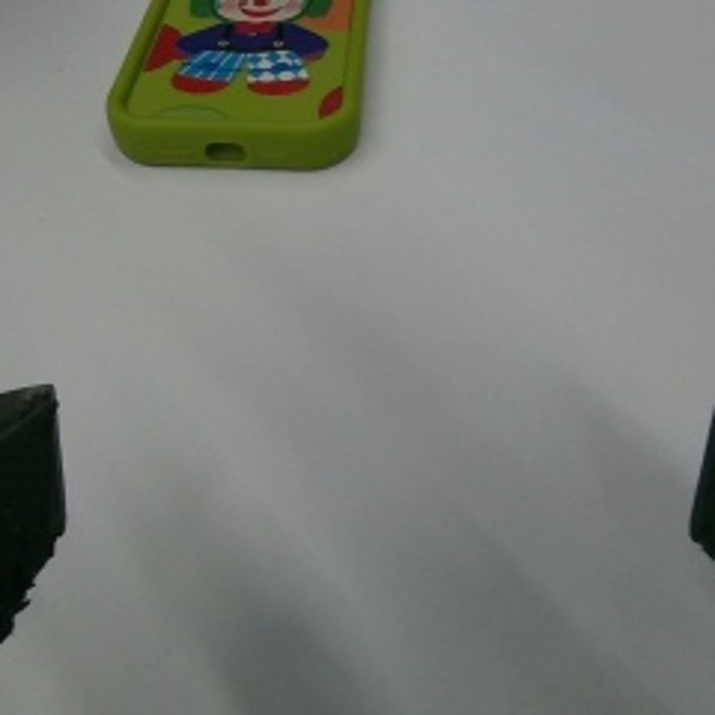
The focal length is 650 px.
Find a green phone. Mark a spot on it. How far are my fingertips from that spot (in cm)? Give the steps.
Where the fingertips would meet: at (363, 407), depth ≈ 11.2 cm
Green phone: at (245, 75), depth ≈ 19.7 cm
Ahead = object depth − fingertip depth = 19.7 − 11.2 = 8.5 cm
Right of the fingertips ≈ -2.9 cm
Down from the fingertips ≈ -9.5 cm
Straight-line distance = √(ahead² + right² + down²) = √(8.5² + (-2.9)² + (-9.5)²) = 13.1 cm
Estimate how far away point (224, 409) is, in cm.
14.8
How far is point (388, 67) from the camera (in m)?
0.215
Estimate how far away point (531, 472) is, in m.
0.136
